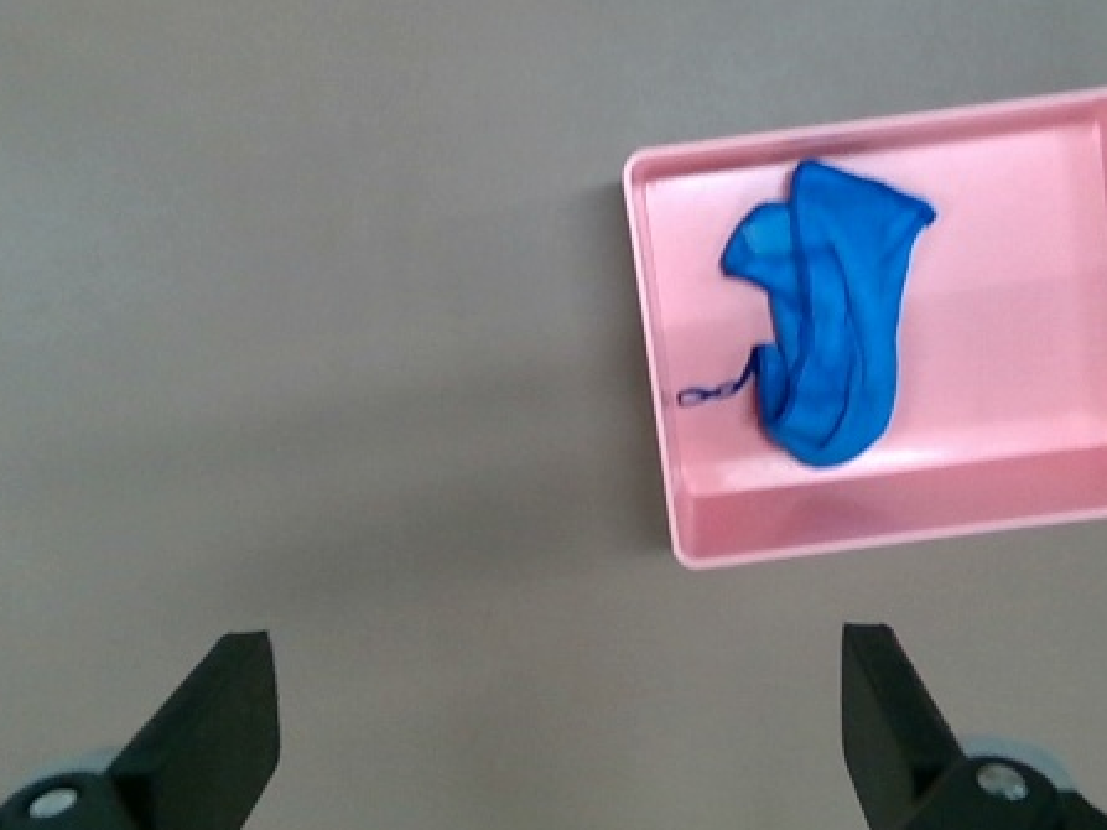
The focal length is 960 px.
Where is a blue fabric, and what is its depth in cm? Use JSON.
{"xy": [828, 249], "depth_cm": 59.9}
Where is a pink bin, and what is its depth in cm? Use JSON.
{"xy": [1058, 353], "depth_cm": 63.2}
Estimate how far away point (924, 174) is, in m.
0.62
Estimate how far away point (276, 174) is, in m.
0.64
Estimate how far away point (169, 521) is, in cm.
66.3
